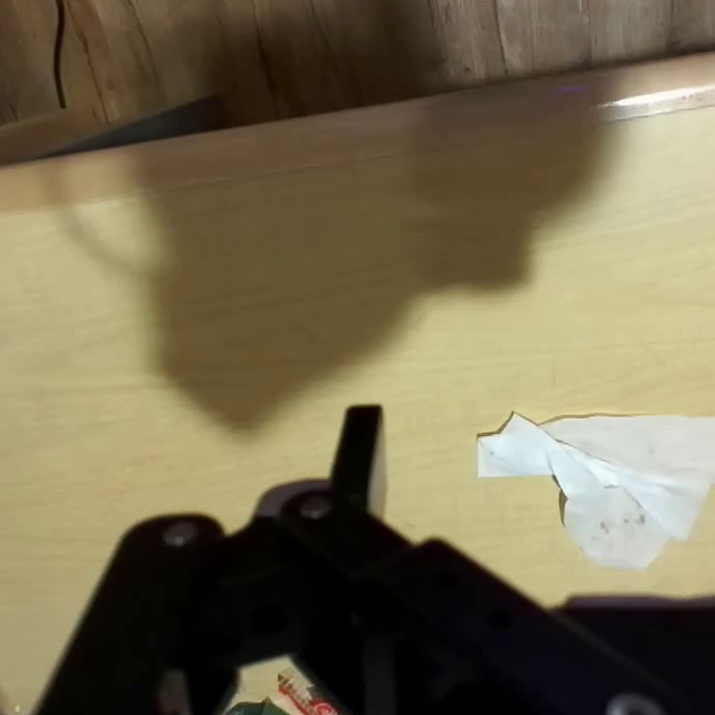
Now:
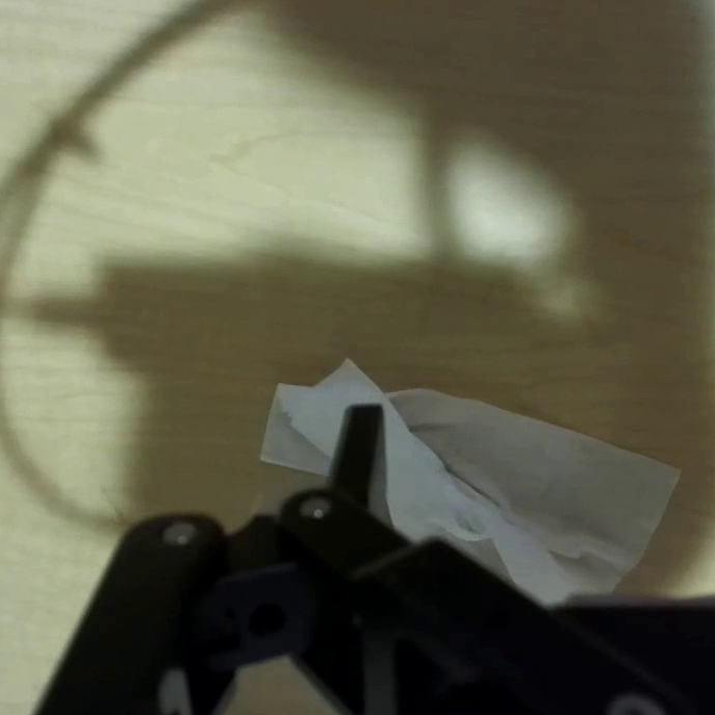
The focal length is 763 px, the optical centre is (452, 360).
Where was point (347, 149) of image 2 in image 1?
[482, 301]
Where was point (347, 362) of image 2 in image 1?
[514, 414]
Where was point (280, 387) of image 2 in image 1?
[480, 437]
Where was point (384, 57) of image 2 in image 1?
[490, 245]
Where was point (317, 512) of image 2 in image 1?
on the gripper
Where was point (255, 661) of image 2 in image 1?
on the gripper
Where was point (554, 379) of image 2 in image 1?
[640, 390]
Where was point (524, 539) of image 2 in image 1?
[645, 481]
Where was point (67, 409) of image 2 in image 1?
hidden
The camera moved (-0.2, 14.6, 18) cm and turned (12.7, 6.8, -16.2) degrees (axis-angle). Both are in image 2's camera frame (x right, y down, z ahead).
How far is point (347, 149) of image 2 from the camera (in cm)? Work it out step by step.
In image 1: (482, 301)
Lens distortion: small
Without the rotation = (482, 301) rotated by (-12.7, -6.8, 16.2) degrees = (383, 467)
Disparity in y = 467 − 149 = 318 px
Pixels from centre = 467 − 360 = 107 px
Depth = (focal length × move down − pixels from centre × move ahead) / disparity = (763 × 14.6 − 107 × 18) / 318 = (11139.8 − 1926) / 318 = 9213.8 / 318 = 29.0 cm
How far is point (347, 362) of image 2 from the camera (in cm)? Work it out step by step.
In image 1: (514, 414)
Lens distortion: small
Without the rotation = (514, 414) rotated by (-12.7, -6.8, 16.2) degrees = (382, 590)
Disparity in y = 590 − 362 = 228 px
Pixels from centre = 590 − 360 = 230 px
Depth = (focal length × move down − pixels from centre × move ahead) / disparity = (763 × 14.6 − 230 × 18) / 228 = (11139.8 − 4140) / 228 = 6999.8 / 228 = 30.7 cm
